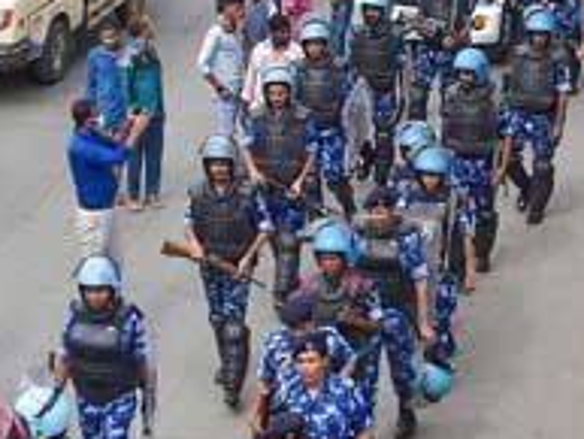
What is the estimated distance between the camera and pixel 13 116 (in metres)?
17.1

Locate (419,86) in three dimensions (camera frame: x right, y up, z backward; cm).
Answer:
(97, 102, -1541)

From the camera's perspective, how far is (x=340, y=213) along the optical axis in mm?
14622

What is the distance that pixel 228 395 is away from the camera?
11877mm

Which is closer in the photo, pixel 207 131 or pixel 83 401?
pixel 83 401

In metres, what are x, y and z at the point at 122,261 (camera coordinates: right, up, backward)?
(-1.17, -0.29, -14.04)

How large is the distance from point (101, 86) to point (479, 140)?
9.50ft

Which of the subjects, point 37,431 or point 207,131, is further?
point 207,131

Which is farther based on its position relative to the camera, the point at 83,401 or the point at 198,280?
the point at 198,280

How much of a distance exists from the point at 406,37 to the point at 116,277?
5986 millimetres

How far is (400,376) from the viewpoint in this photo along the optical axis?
11.3m

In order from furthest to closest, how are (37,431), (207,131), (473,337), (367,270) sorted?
(207,131), (473,337), (367,270), (37,431)

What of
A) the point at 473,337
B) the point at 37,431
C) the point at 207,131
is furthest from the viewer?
the point at 207,131

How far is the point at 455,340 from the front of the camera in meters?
13.0

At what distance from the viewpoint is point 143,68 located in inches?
568

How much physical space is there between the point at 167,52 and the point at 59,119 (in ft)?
7.67

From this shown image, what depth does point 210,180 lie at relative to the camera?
11297mm

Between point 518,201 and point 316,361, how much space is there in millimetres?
6427

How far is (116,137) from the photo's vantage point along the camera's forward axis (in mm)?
14138

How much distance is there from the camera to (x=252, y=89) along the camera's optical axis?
14.6m

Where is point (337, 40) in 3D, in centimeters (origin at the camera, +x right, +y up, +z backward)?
(40, 155, -1757)

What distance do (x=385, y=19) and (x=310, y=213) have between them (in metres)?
2.34

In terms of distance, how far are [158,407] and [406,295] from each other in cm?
186
